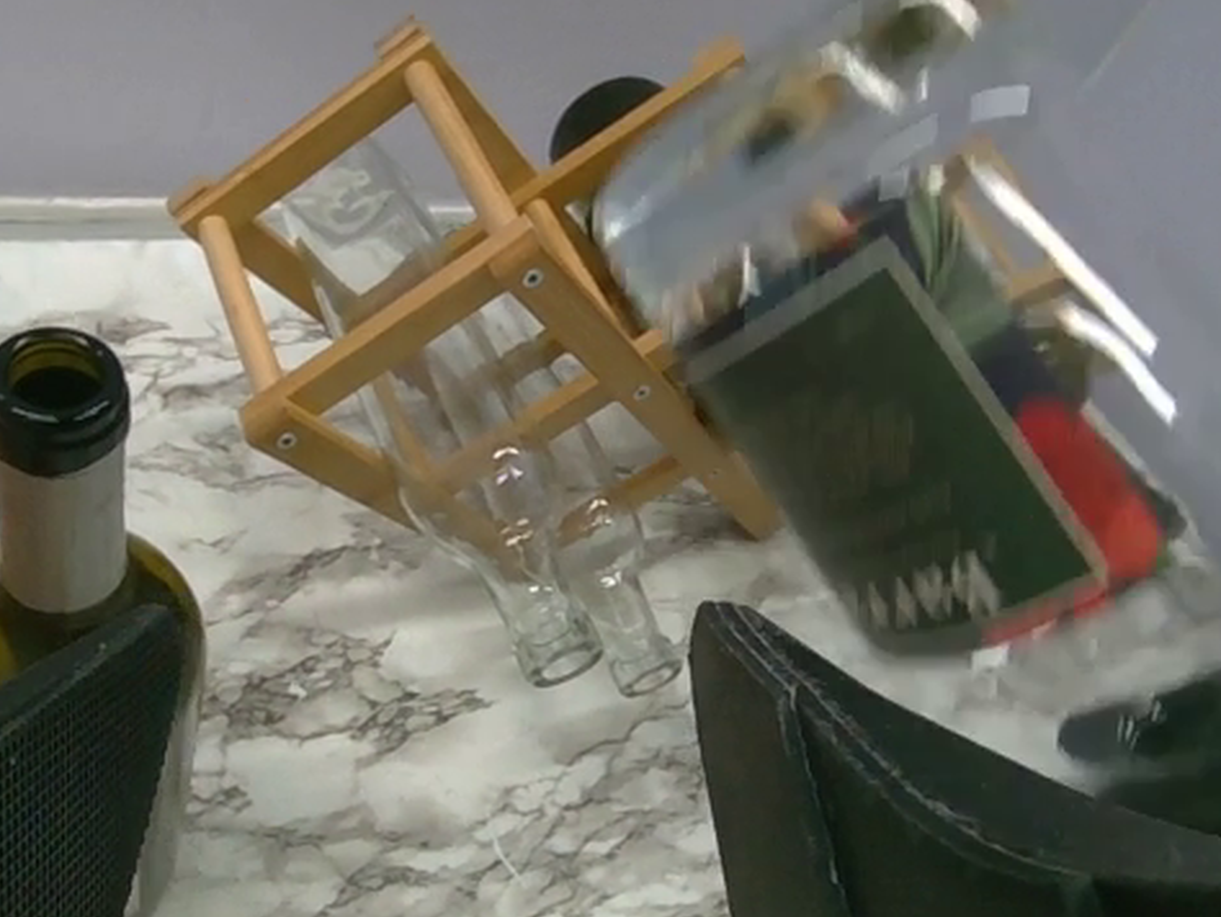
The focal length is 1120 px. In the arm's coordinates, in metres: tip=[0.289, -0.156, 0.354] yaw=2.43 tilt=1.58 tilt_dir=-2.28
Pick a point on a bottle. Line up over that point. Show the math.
Bottle: at (63, 570)
Going straight down, the gripper lands: below the picture
Gap right in the picture ~ -0.063 m
Gap up in the picture ~ 0.067 m
Picture right, in the arm's axes = (cos(yaw), sin(yaw)) = (cos(2.43), sin(2.43)) = (-0.757, 0.653)
Picture up, in the arm's axes = (-sin(yaw), cos(yaw)) = (-0.653, -0.757)
Move = gap right * picture right + gap up * picture up = -0.063 * (-0.757, 0.653) + 0.067 * (-0.653, -0.757) = (0.004, -0.092) m
New position = tip + move = (0.289, -0.156) + (0.004, -0.092) = (0.293, -0.248) m
Length of the move = sqrt(0.004**2 + (-0.092)**2) = 0.092 m
Lined up already (within 0.02 m)? 0.092 >= 0.02, so no
